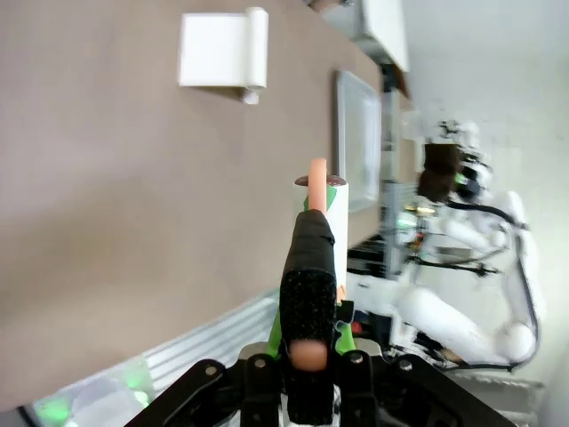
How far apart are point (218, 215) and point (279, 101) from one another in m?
0.247

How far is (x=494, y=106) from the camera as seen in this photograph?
278.2cm

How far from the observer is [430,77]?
3117 mm

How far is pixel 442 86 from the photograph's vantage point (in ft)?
10.080

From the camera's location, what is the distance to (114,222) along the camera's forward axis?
0.327 meters

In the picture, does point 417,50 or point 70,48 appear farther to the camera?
point 417,50

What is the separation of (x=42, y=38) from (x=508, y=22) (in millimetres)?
3196

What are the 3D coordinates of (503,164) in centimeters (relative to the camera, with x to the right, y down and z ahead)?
(234.5, -58.1, 286.4)

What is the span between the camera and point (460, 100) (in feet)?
9.801

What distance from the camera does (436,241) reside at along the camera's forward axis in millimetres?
2551

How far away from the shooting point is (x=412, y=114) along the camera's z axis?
211.8 centimetres

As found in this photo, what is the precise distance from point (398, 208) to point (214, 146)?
1.831 metres

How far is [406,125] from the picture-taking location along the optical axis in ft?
6.802

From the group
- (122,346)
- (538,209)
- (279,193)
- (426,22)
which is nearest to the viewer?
(122,346)

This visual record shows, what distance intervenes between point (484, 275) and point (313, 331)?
99.14 inches

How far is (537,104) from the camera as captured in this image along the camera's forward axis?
248.6 centimetres

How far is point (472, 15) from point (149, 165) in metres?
3.006

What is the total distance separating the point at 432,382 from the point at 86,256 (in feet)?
1.105

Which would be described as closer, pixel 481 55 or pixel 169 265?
pixel 169 265

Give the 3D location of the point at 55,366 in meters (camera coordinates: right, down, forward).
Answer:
(-0.253, 0.163, 0.264)

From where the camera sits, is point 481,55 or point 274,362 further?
point 481,55

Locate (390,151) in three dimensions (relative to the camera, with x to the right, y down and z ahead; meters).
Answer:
(0.677, -0.426, 1.957)

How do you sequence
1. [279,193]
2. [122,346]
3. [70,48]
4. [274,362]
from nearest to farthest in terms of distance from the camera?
[274,362] → [70,48] → [122,346] → [279,193]
